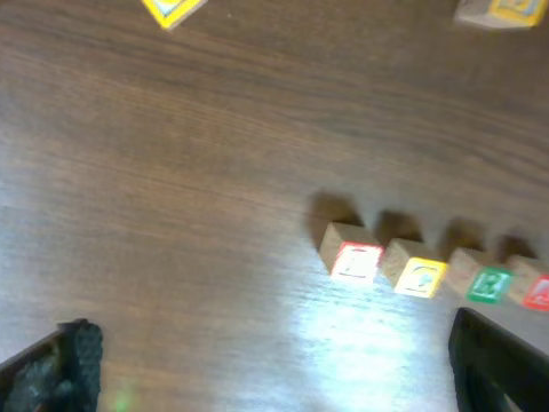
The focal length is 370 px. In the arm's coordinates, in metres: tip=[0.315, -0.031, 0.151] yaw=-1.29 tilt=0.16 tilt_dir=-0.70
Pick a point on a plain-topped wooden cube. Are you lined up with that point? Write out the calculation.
Plain-topped wooden cube: at (477, 276)
Where the gripper would land: (231, 168)
Offset right in the image ≈ 0.179 m
Offset up in the image ≈ -0.080 m
Image right, in the arm's axes = (cos(yaw), sin(yaw)) = (cos(-1.29), sin(-1.29)) = (0.277, -0.961)
Image up, in the arm's axes = (-sin(yaw), cos(yaw)) = (0.961, 0.277)
Move = offset right * image right + offset up * image up = 0.179 * (0.277, -0.961) + (-0.080) * (0.961, 0.277) = (-0.027, -0.194) m
New position = tip + move = (0.315, -0.031) + (-0.027, -0.194) = (0.288, -0.225) m
Distance to move = sqrt((-0.027)^2 + (-0.194)^2) = 0.196 m
Lined up (within 0.02 m)? 0.196 >= 0.02, so no
